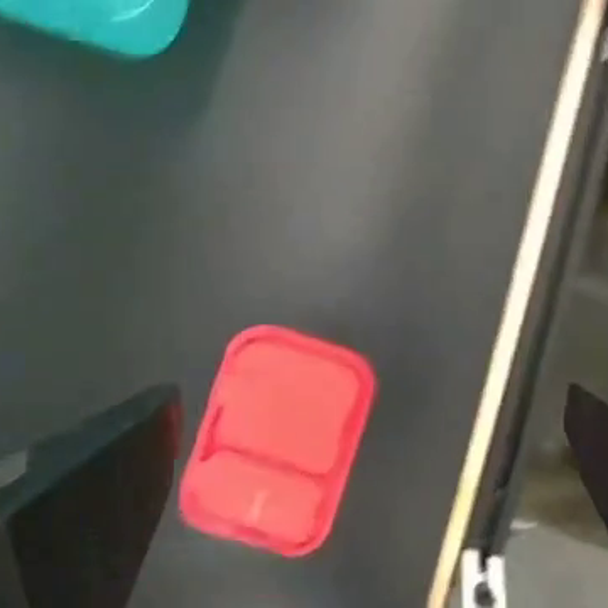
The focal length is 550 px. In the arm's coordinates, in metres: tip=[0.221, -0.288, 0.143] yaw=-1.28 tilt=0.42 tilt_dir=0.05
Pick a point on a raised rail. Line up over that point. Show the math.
Raised rail: pixel (524, 321)
Spot straight below the gripper: (339, 381)
Offset right in the picture: about 0.097 m
Offset up in the picture: about 0.021 m
Picture right, in the arm's axes = (cos(yaw), sin(yaw)) = (cos(-1.28), sin(-1.28)) = (0.287, -0.958)
Picture up, in the arm's axes = (-sin(yaw), cos(yaw)) = (0.958, 0.287)
Move = offset right * picture right + offset up * picture up = 0.097 * (0.287, -0.958) + 0.021 * (0.958, 0.287) = (0.048, -0.087) m
New position = tip + move = (0.221, -0.288) + (0.048, -0.087) = (0.269, -0.375) m
Distance to move = sqrt(0.048^2 + (-0.087)^2) = 0.099 m
Lined up before the move (within 0.02 m)? 0.099 >= 0.02, so no
